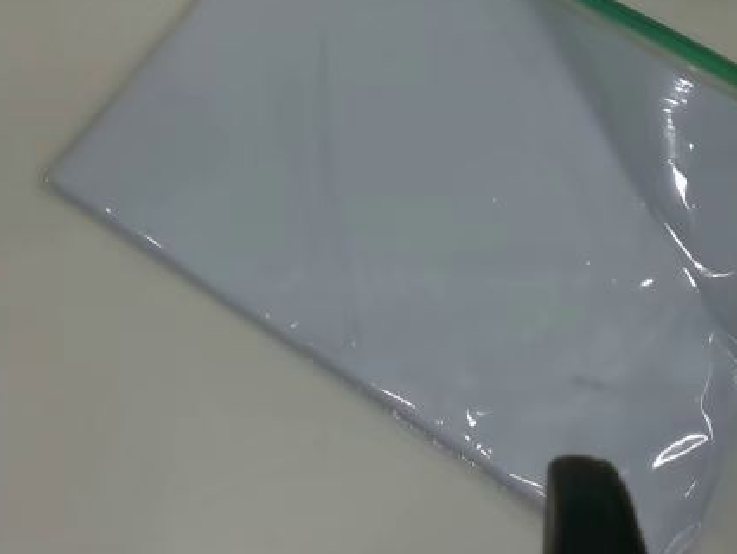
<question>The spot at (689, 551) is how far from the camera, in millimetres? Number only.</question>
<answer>459</answer>
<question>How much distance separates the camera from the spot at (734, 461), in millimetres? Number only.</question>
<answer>474</answer>
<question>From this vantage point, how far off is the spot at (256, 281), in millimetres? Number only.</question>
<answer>456</answer>
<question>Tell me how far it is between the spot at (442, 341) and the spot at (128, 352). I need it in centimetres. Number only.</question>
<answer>13.3</answer>
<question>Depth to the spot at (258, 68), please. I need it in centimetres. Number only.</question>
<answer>48.4</answer>
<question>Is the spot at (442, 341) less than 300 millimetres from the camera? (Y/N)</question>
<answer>N</answer>
